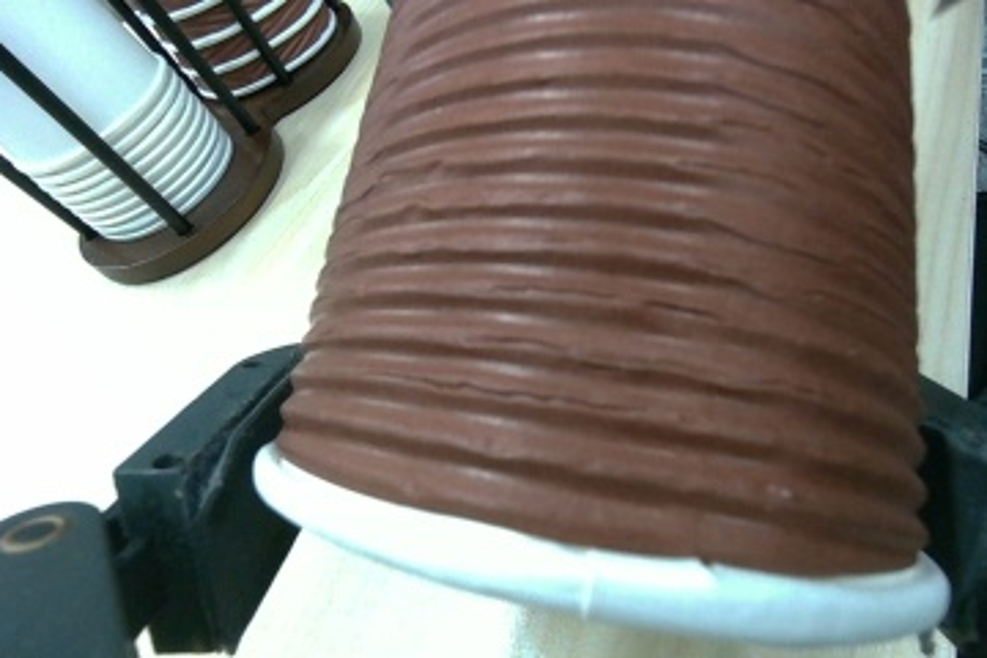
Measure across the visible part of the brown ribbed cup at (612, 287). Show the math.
True size ~ 6.4 cm
Edges: (319, 287), (914, 287)
Size in pixels = 914 - 319 = 595 px
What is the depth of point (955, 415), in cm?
6.8
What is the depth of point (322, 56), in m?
0.306
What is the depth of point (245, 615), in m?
0.074
